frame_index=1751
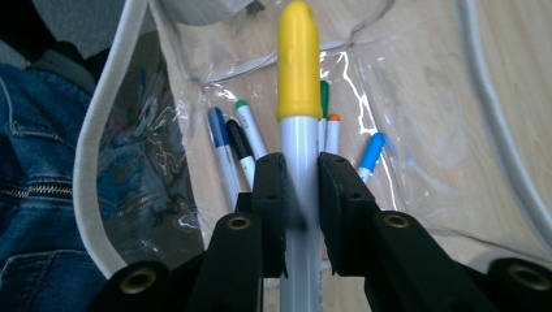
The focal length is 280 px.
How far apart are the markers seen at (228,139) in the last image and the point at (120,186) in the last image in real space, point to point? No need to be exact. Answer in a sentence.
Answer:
I'd say 14 centimetres.
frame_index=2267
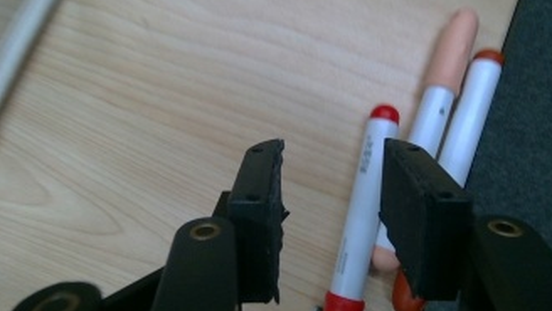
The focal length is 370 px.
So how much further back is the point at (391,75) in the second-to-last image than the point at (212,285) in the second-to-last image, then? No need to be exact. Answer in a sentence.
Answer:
That's about 29 centimetres.
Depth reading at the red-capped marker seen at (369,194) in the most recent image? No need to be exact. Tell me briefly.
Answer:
About 17 centimetres.
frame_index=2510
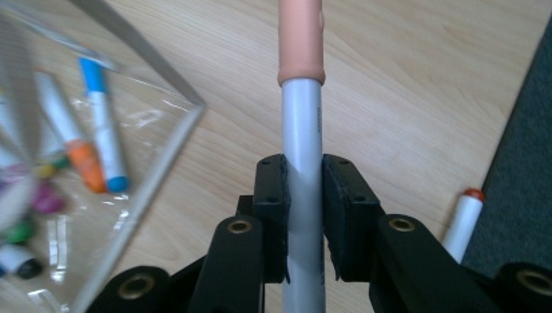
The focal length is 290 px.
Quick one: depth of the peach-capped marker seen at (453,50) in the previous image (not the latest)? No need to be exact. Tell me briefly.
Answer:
17 centimetres.
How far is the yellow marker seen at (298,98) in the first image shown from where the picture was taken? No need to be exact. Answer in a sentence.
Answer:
It's about 11 centimetres away.
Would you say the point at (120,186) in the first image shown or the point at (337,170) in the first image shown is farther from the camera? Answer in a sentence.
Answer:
The point at (120,186) in the first image shown is more distant.
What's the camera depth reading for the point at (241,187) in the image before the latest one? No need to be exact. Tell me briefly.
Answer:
8 centimetres.
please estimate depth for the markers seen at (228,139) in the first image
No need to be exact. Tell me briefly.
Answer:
Approximately 31 centimetres.
